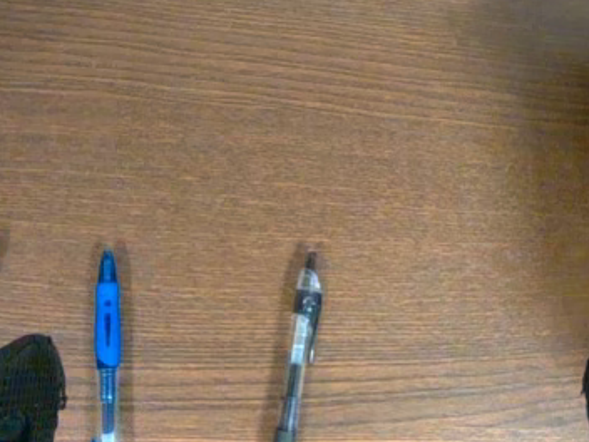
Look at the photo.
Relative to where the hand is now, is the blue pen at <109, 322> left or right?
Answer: left
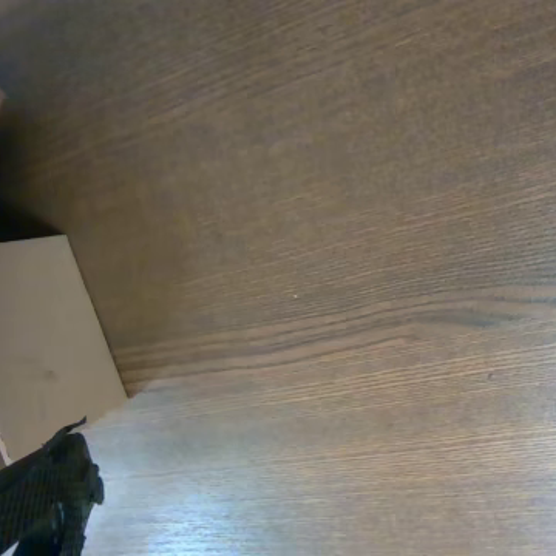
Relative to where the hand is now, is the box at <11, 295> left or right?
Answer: left
